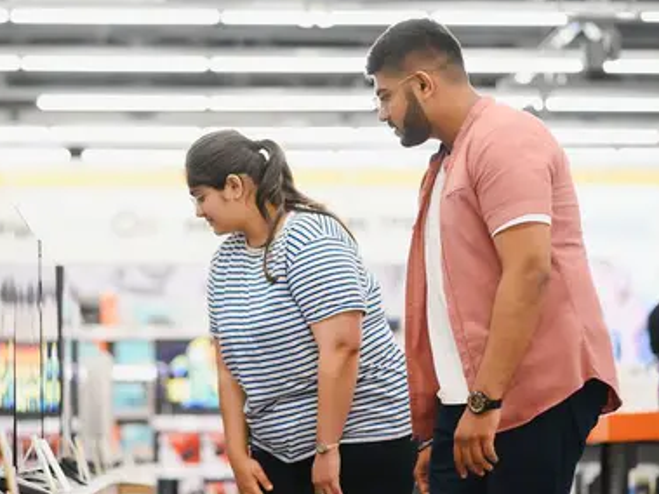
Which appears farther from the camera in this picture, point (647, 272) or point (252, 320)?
point (647, 272)

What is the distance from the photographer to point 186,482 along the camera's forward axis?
9.56m

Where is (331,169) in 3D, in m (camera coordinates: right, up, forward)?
(0.02, 0.86, 16.68)

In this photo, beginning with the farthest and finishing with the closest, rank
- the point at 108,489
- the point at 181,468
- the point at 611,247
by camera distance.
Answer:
the point at 611,247 > the point at 181,468 > the point at 108,489

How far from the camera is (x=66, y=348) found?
557cm

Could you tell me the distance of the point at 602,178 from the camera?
54.7 ft

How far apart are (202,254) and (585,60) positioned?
3.89m

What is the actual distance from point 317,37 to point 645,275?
15.3 feet

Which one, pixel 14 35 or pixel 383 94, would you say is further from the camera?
pixel 14 35

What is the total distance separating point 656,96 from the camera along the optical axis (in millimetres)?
14689

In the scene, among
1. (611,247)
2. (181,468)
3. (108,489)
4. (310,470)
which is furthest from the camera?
(611,247)

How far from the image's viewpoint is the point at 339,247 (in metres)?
3.11

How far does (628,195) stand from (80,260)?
5470mm

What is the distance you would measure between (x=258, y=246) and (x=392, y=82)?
20.2 inches

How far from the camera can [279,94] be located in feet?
46.6

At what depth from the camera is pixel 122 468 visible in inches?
287

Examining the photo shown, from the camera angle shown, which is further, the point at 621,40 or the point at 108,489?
the point at 621,40

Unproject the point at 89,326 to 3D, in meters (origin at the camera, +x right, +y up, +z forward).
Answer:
(-1.36, -0.45, 8.41)

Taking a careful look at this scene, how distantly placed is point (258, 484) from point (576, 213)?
88 cm

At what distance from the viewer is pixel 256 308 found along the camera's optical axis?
3.11 metres

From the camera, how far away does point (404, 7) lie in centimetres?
1068

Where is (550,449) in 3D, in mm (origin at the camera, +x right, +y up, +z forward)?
(388, -356, 2662)

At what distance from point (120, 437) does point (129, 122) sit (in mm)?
7287
